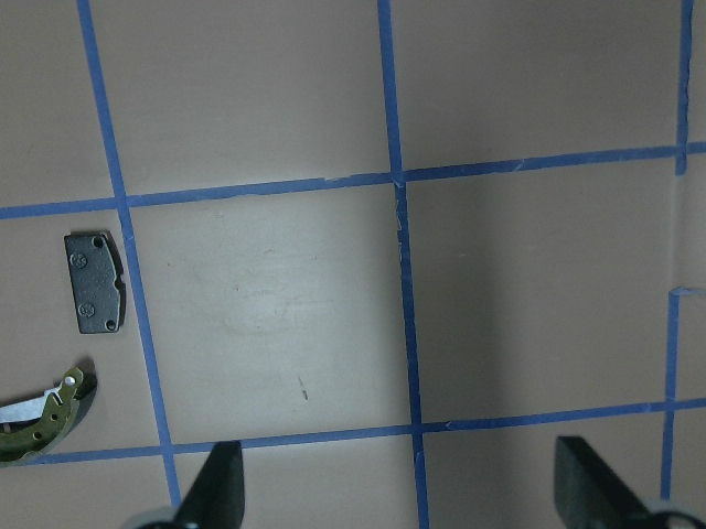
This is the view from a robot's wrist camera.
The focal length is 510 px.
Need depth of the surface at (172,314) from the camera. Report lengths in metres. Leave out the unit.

0.464

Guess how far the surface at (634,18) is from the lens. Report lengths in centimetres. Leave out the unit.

41.3

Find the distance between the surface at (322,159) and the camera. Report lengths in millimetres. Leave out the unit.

436

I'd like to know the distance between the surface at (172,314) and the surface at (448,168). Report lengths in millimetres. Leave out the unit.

279

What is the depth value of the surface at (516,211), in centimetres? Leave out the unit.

44.5

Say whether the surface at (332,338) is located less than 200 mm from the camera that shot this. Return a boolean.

false

